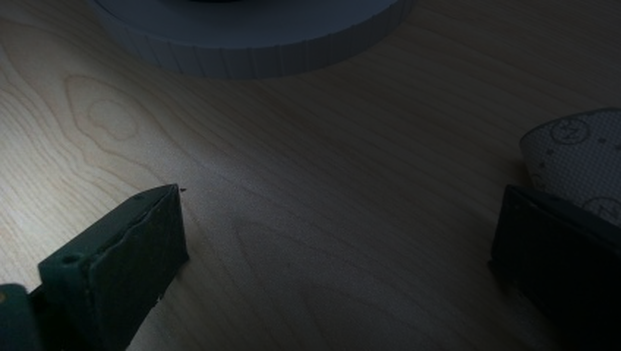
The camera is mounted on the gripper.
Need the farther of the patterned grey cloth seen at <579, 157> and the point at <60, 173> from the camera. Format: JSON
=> {"value": "point at <60, 173>"}
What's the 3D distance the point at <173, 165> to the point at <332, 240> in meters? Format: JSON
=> {"value_m": 0.060}
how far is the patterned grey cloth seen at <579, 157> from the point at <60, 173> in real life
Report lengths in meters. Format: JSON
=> {"value_m": 0.163}
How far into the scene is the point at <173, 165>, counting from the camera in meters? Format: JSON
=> {"value_m": 0.110}
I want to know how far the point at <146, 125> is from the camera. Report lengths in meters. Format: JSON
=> {"value_m": 0.118}
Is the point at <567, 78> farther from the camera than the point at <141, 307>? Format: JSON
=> {"value": true}
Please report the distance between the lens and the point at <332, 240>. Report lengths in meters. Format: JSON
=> {"value_m": 0.098}
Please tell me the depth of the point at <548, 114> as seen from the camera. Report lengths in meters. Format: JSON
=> {"value_m": 0.119}
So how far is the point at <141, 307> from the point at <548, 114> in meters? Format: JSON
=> {"value_m": 0.144}
